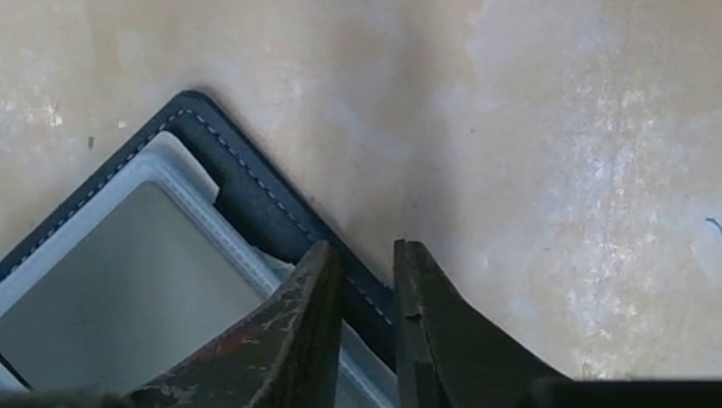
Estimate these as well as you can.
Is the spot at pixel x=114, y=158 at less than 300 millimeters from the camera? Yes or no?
yes

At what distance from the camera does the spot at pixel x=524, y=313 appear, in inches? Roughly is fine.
6 inches.

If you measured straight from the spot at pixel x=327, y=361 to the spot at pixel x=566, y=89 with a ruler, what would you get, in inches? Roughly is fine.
I'd say 3 inches.

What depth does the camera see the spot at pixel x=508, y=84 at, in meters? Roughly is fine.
Somewhere near 0.14 meters.

